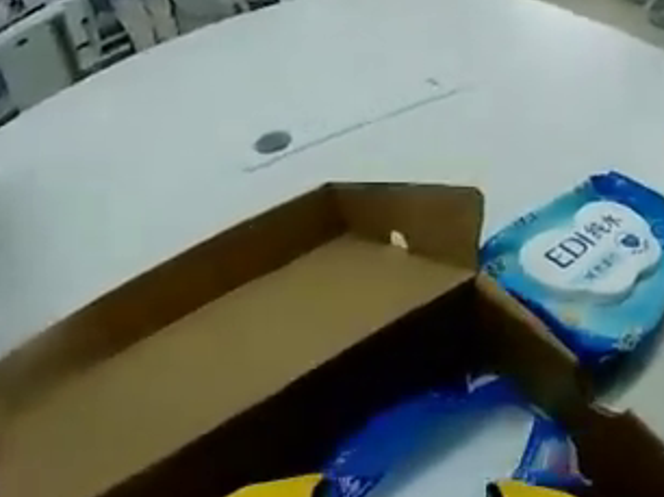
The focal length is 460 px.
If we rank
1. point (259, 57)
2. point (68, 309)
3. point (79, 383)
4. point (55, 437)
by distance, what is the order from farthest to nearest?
point (259, 57)
point (68, 309)
point (79, 383)
point (55, 437)

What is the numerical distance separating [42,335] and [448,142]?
15.39 inches

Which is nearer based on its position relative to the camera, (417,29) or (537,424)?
(537,424)

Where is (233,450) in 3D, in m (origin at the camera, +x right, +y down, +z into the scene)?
(-0.044, 0.083, 0.175)

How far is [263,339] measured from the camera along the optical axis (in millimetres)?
223

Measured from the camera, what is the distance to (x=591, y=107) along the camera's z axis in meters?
0.46

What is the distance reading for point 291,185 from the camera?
41.7 cm

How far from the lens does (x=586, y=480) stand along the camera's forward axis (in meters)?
0.16

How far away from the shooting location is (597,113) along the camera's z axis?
1.480ft

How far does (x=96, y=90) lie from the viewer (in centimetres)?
73.1

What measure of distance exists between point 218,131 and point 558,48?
51.6 centimetres

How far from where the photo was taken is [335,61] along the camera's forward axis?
2.017ft

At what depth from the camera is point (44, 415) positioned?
0.24 meters

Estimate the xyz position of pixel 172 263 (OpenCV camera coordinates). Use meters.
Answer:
(-0.108, 0.009, 0.294)

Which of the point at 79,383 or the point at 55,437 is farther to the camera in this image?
the point at 79,383

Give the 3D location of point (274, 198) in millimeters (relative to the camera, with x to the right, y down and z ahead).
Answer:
(-52, -44, 407)

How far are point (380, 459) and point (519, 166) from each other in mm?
310

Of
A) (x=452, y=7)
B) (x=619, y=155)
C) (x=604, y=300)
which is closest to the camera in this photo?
(x=604, y=300)

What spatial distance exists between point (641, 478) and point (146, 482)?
0.663ft

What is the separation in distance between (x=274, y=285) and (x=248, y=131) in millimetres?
269

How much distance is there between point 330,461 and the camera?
0.19 metres

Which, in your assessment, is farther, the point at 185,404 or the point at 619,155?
the point at 619,155

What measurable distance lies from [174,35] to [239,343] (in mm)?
2735
